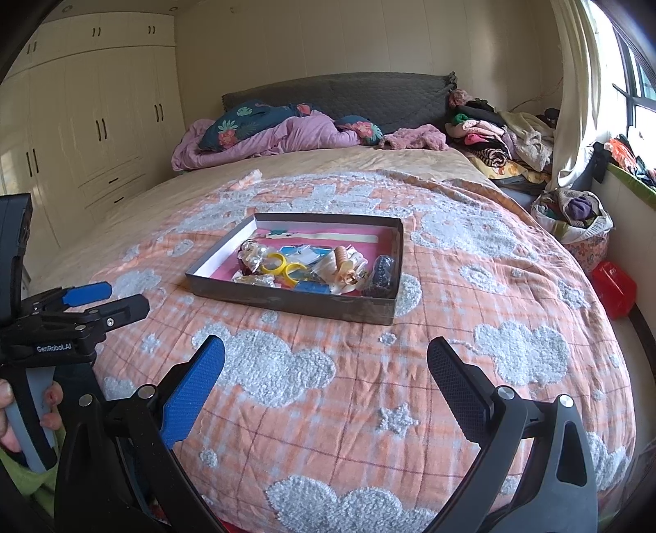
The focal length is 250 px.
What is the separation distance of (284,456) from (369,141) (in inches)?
65.01

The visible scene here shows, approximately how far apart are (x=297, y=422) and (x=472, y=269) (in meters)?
0.327

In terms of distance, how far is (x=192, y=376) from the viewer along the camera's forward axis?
80 millimetres

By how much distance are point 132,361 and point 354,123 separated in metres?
1.661

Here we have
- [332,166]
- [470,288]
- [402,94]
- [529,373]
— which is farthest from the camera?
[402,94]

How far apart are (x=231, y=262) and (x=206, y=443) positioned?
12.04 inches

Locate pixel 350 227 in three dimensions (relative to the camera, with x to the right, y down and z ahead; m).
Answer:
(0.047, -0.079, 0.469)

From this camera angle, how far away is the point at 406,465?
0.154 m

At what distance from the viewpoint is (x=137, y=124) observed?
1680 millimetres

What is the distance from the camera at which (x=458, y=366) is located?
0.082 m

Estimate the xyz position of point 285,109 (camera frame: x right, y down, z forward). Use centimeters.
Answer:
(-28.9, -116.6, 155.4)

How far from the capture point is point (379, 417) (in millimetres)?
194

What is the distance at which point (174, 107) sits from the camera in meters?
2.082

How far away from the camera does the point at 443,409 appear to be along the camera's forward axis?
186 millimetres

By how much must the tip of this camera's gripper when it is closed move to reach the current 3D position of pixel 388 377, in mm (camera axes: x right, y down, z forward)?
(61, 71, 98)

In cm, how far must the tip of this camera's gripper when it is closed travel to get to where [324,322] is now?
17.3

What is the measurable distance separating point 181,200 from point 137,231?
0.845ft

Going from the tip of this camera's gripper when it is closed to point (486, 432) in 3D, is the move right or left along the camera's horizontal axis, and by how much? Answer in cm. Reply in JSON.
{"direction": "right", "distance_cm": 4.8}

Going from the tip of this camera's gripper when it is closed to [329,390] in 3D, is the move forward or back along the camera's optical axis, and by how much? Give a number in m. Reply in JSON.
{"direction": "forward", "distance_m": 0.099}

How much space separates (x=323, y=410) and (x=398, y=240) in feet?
0.942

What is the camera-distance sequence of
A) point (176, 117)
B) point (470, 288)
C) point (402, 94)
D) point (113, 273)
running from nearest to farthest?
point (470, 288) < point (113, 273) < point (402, 94) < point (176, 117)

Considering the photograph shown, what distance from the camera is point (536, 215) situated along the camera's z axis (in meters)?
1.059

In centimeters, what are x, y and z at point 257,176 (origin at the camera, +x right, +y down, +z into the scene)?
(-26.3, -35.8, 89.7)

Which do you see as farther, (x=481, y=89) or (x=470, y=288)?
(x=481, y=89)

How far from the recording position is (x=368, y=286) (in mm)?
307

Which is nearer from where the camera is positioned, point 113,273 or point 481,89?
point 113,273

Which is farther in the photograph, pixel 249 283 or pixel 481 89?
pixel 481 89
